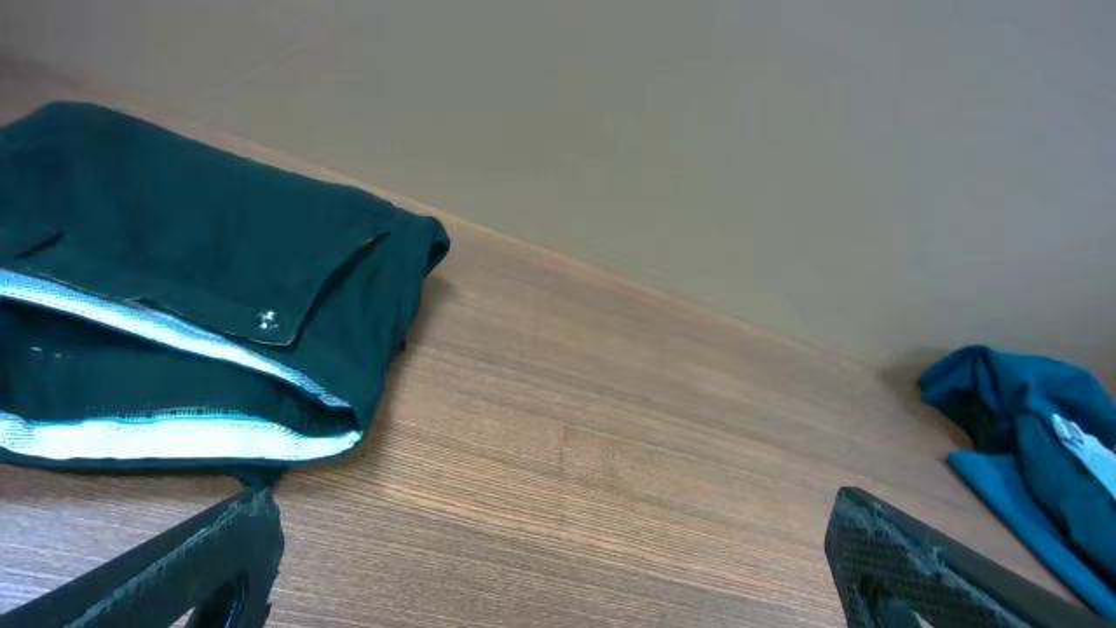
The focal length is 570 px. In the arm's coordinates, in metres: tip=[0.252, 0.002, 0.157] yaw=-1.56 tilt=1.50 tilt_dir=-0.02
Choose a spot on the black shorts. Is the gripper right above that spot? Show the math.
Black shorts: at (157, 227)
Spot straight below the gripper: below the picture
Offset right in the picture ≈ -0.195 m
Offset up in the picture ≈ 0.235 m
Picture right, in the arm's axes = (cos(yaw), sin(yaw)) = (cos(-1.56), sin(-1.56)) = (0.011, -1.000)
Picture up, in the arm's axes = (-sin(yaw), cos(yaw)) = (1.000, 0.011)
Move = offset right × picture right + offset up × picture up = -0.195 × (0.011, -1.000) + 0.235 × (1.000, 0.011) = (0.233, 0.198) m
Target = tip + move = (0.252, 0.002) + (0.233, 0.198) = (0.485, 0.200) m
Distance to move = √(0.233² + 0.198²) = 0.306 m
Lined up (within 0.02 m)? 0.306 ≥ 0.02, so no
